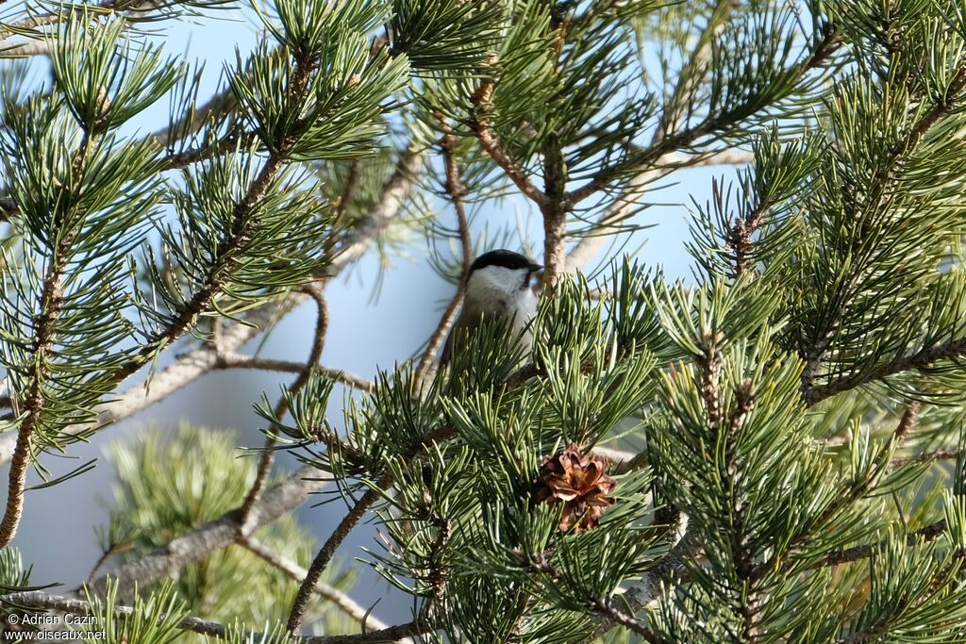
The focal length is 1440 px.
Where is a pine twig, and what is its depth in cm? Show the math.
Position in the image: (467, 252)
Edges: (418, 384), (447, 126)
Apparent size = sqrt((447 - 418)^2 + (384 - 126)^2) = 260 px
True size ≈ 10.9 cm
Depth = focal length * true size / apparent size = 1440 * 10.9 / 260 = 60.4 cm
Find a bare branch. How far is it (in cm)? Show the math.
Position in the image: (210, 535)
Edges: (75, 595), (326, 477)
Apparent size = sqrt((326 - 75)^2 + (595 - 477)^2) = 277 px
True size ≈ 12.4 cm
Depth = focal length * true size / apparent size = 1440 * 12.4 / 277 = 64.5 cm
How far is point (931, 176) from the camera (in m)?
0.432
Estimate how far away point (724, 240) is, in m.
0.466
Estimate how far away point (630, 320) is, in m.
0.432
